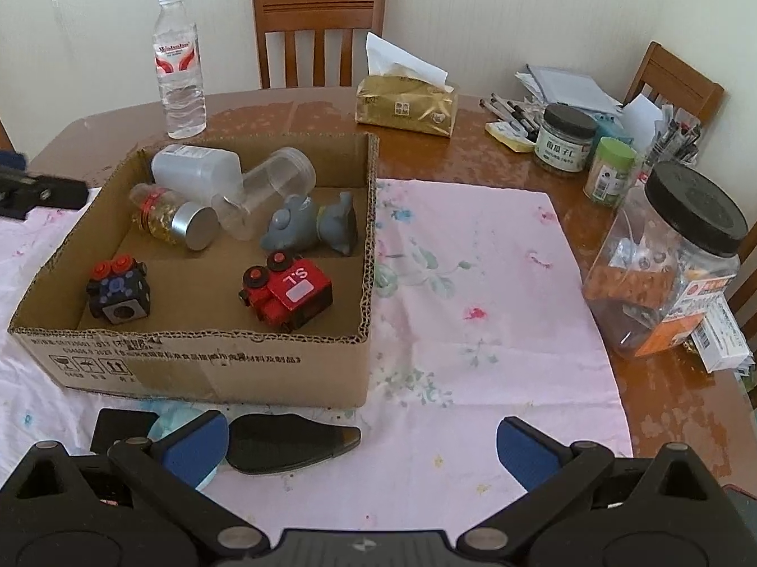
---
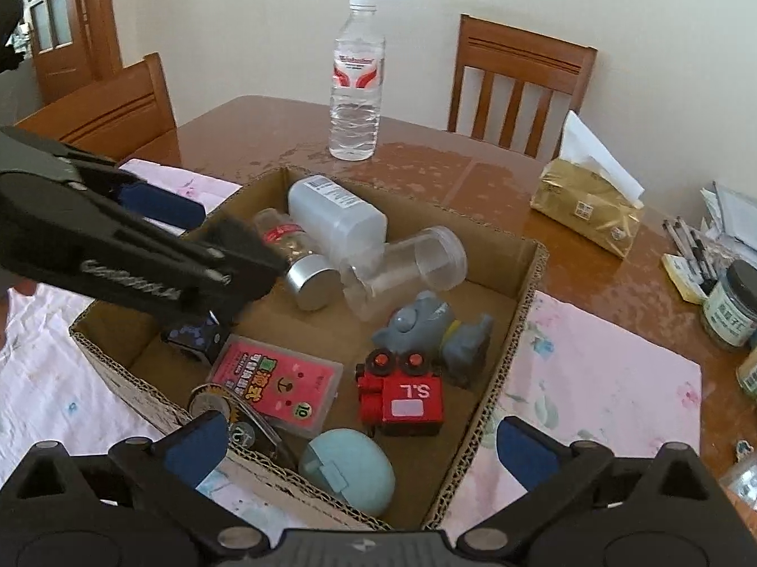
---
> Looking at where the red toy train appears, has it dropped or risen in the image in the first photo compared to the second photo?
Risen
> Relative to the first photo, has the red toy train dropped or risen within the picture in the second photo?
Dropped
